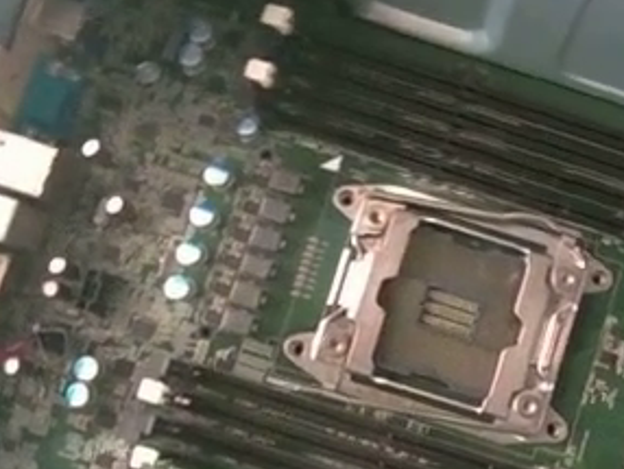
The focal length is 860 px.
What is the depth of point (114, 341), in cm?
30.2
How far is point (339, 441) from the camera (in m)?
0.299
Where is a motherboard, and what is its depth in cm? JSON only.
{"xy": [387, 321], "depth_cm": 30.2}
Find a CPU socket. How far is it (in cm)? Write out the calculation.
Position in the image: (450, 310)
Edges: (423, 412), (475, 207)
Size in pixels = sqrt((475 - 423)^2 + (412 - 207)^2) = 211 px
True size ≈ 7.5 cm
Distance from the camera = focal length * true size / size in pixels = 860 * 7.5 / 211 = 30.6 cm
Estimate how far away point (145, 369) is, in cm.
30.1
